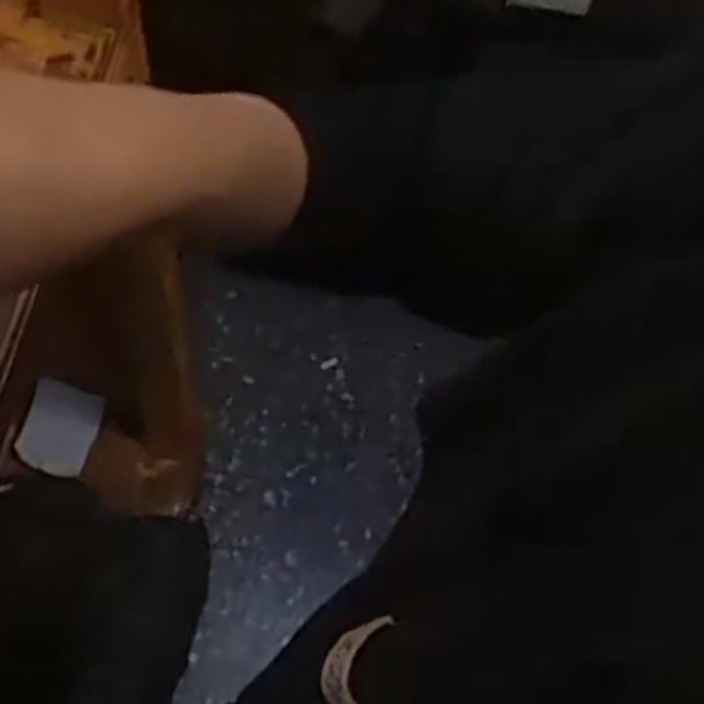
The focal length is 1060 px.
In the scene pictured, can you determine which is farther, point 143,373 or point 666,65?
point 143,373

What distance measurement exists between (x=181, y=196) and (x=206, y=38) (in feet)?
2.076

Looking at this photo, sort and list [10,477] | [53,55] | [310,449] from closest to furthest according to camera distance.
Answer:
[53,55] → [10,477] → [310,449]

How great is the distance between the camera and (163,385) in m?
1.193

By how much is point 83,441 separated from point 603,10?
722mm

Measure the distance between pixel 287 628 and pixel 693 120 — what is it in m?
0.763

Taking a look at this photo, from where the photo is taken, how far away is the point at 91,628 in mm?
1088

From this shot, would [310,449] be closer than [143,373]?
No

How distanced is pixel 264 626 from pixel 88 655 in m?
0.260

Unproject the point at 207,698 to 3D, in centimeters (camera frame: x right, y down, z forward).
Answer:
(-16.4, 39.1, 120.9)

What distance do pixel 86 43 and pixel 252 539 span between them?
2.659ft

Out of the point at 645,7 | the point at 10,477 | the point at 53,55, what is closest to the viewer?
the point at 53,55

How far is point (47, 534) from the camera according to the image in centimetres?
113.0

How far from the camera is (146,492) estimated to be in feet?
3.937

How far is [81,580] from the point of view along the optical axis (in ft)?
3.667

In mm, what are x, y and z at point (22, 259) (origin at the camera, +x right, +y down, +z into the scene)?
(-82, -23, 259)

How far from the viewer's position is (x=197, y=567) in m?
1.186

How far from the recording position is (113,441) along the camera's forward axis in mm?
1186

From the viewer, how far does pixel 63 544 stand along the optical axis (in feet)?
3.716

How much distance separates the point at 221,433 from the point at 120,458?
0.705 ft

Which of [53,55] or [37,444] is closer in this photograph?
[53,55]

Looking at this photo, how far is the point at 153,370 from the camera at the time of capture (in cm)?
118.2

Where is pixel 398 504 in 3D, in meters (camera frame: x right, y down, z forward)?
(0.058, 0.194, 1.363)
